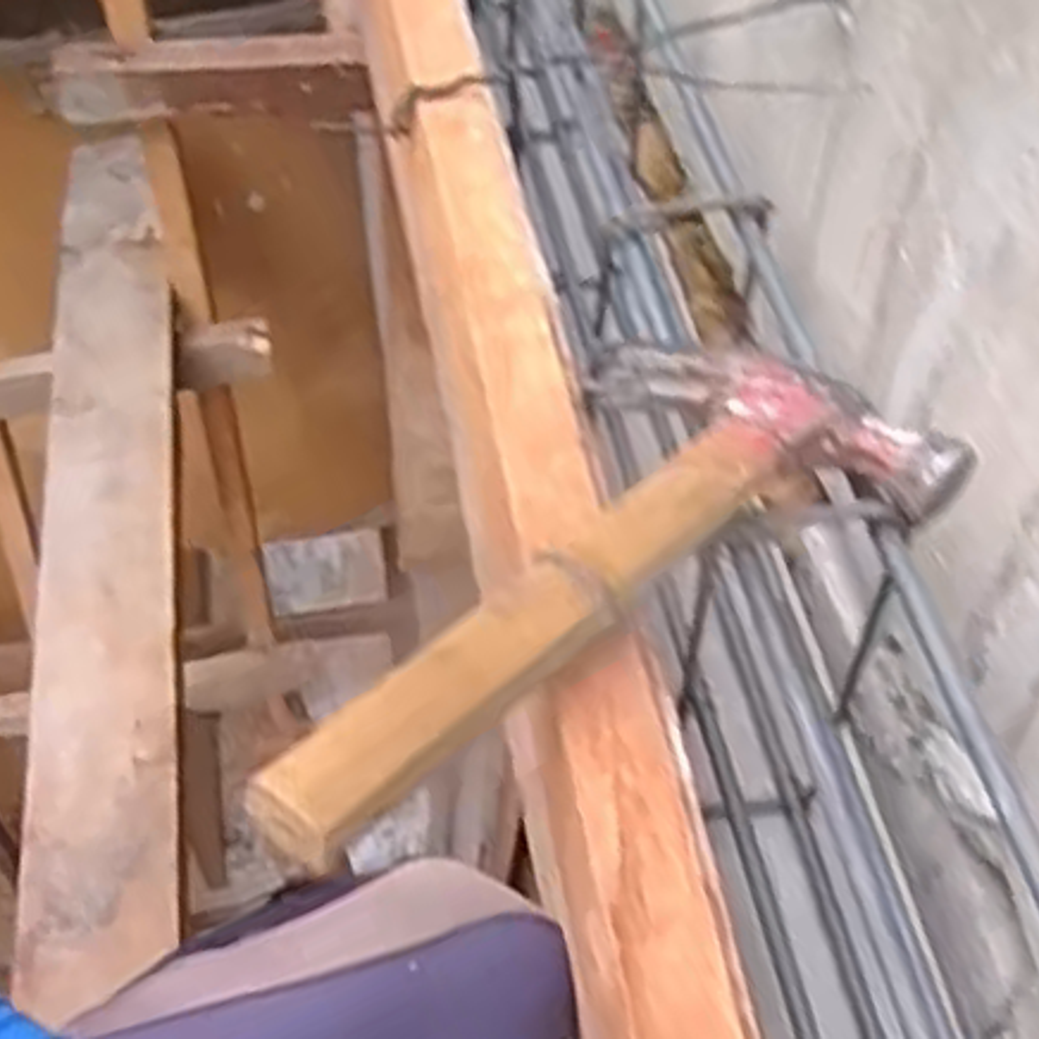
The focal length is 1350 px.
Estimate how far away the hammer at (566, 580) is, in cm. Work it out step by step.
Opposite edges: (263, 843), (963, 441)
True size parallel to the image plane ≈ 24.4 cm
Size in the image = √((963 − 263)² + (843 − 441)²) = 807 px
Distance = focal length × true size ÷ size in the image = 1350 × 24.4 ÷ 807 = 40.8 cm
